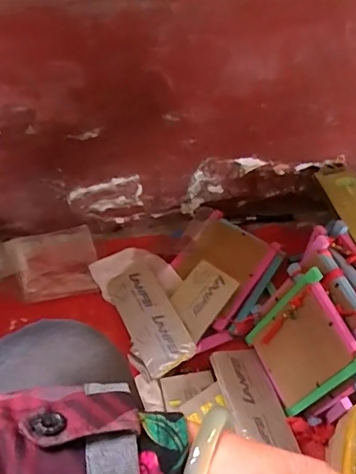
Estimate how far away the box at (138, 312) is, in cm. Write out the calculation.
Endpoints: (123, 250), (178, 365)
Actual size: about 22.6 cm
Size in pixels = sqrt((178 - 123)^2 + (365 - 250)^2) = 127 px
Focal length: about 500 px
Depth = focal length * actual size / size in pixels = 500 * 22.6 / 127 = 89.0 cm
